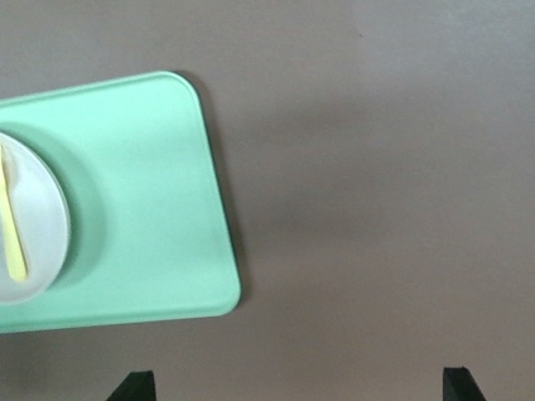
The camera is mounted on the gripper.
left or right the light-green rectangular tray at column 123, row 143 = left
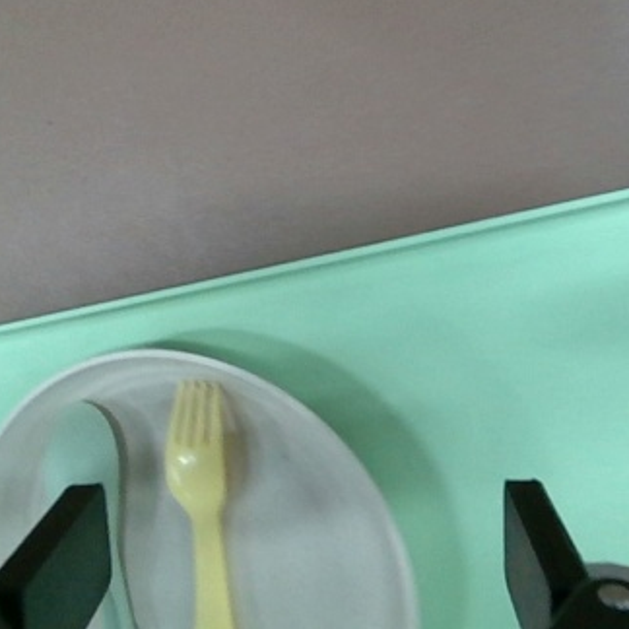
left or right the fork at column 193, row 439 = left
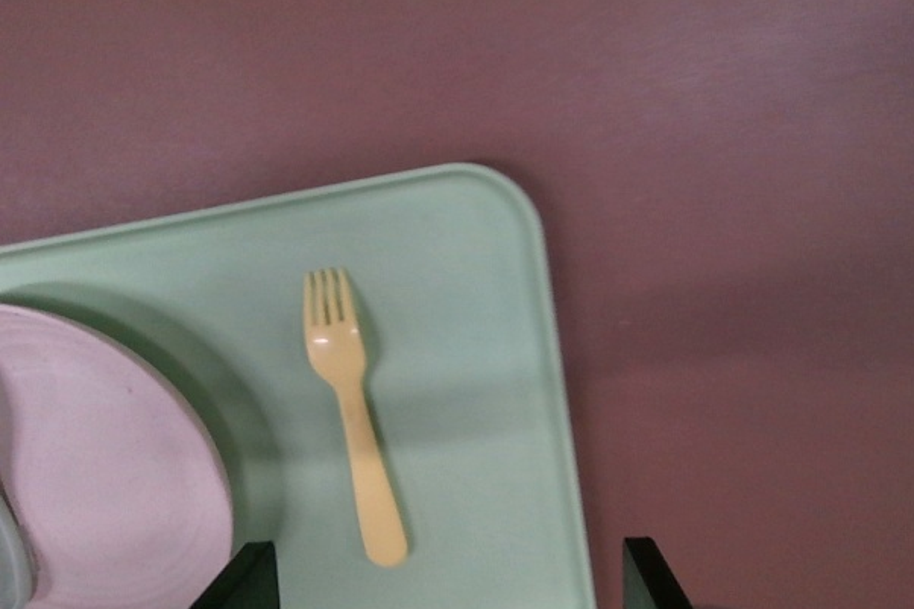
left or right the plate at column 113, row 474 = left
